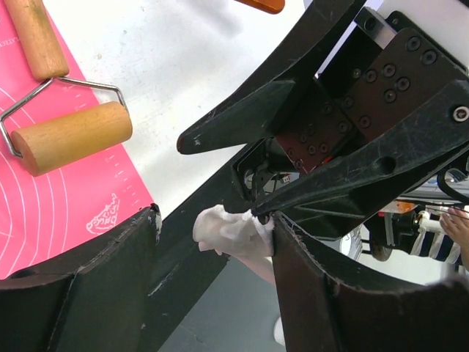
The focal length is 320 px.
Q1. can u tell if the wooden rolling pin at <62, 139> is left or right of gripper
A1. Left.

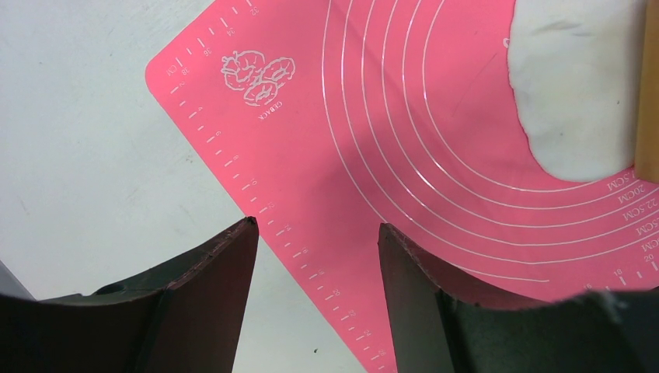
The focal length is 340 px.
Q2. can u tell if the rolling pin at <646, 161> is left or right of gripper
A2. Right.

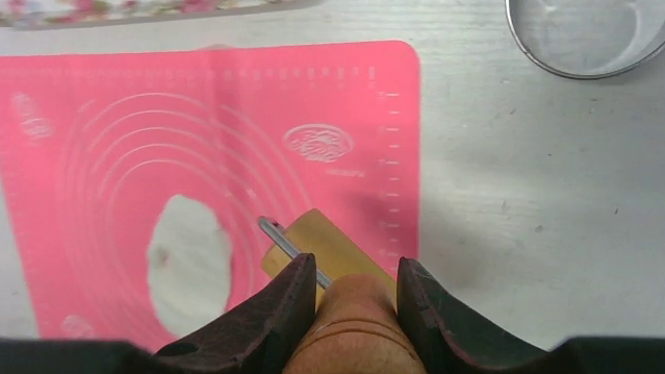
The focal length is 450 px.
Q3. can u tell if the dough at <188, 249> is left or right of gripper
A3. Left.

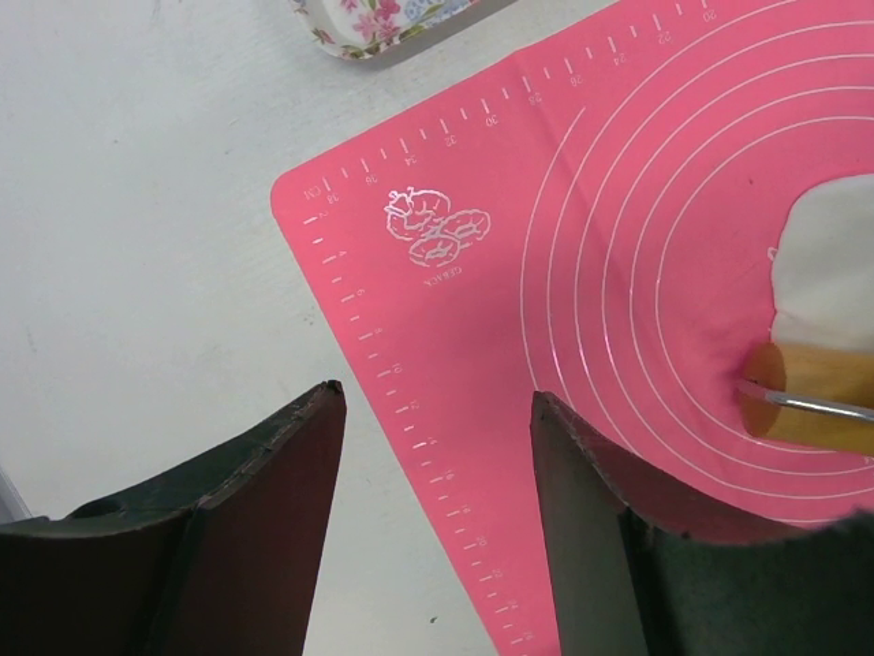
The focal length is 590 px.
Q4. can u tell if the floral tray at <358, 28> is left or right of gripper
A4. Left.

